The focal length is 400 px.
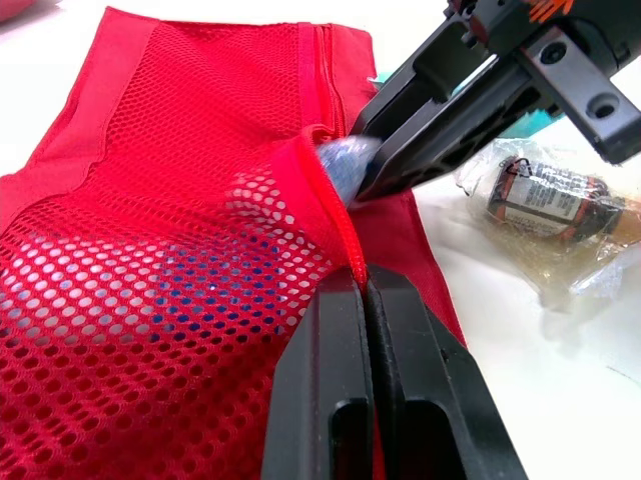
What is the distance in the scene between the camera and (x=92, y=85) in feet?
0.65

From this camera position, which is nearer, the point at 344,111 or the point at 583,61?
the point at 583,61

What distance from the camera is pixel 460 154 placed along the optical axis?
0.441 feet

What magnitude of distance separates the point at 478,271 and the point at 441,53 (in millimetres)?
79

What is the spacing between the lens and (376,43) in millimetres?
282

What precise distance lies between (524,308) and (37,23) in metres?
0.38

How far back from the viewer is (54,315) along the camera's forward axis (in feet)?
0.34

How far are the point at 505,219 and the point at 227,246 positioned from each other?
11.2cm

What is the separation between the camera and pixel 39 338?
0.10m

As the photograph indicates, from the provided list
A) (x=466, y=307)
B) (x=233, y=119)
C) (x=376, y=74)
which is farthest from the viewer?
(x=376, y=74)

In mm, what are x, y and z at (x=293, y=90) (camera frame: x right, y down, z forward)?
(-14, -78, 204)

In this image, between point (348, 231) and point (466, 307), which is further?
point (466, 307)

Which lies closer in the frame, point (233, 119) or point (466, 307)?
point (466, 307)

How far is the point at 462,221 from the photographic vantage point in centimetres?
16.3

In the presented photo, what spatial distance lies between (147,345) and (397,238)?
95 millimetres

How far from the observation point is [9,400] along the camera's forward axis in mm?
86

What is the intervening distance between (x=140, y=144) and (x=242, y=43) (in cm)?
10.0

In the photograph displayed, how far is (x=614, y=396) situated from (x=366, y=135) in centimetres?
11.8

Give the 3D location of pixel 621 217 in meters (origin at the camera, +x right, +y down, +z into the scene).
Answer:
(0.121, -0.009, 0.156)

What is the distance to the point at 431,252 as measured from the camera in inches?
5.93

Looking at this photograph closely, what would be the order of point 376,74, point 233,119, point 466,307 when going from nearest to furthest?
1. point 466,307
2. point 233,119
3. point 376,74

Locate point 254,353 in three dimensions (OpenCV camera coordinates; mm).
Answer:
(-16, 28, 97)

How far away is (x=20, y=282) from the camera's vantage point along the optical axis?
110mm
